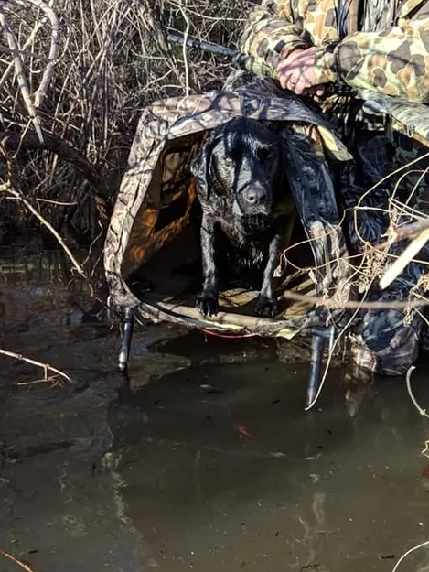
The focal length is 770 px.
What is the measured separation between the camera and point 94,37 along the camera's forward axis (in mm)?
4861

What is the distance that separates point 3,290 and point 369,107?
2.34 metres

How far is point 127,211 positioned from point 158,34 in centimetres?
210

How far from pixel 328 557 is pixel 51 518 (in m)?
0.91

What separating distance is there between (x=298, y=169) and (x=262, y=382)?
3.19 feet

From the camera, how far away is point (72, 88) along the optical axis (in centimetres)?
480

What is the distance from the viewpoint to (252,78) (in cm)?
417

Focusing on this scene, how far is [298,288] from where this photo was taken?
12.7 feet

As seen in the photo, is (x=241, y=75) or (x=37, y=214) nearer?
(x=37, y=214)

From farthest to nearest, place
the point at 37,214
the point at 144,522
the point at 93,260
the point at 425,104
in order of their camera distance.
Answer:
the point at 93,260, the point at 425,104, the point at 37,214, the point at 144,522

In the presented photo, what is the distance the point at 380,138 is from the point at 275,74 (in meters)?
0.66

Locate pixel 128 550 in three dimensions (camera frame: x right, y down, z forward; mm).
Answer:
(-271, 831, 2427)

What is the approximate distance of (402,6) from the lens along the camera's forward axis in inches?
148

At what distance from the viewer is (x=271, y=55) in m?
4.08

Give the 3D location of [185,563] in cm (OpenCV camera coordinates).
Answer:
(-9, 85, 238)

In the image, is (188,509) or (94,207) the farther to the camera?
(94,207)

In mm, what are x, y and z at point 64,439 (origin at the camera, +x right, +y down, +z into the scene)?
(-589, 603, 3016)

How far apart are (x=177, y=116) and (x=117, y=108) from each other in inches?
69.6

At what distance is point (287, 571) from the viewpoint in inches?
92.0

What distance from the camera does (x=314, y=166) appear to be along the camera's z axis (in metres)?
3.36

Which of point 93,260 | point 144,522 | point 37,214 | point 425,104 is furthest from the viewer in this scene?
point 93,260

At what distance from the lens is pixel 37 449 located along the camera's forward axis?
2932 mm

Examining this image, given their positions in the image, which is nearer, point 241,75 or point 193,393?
point 193,393
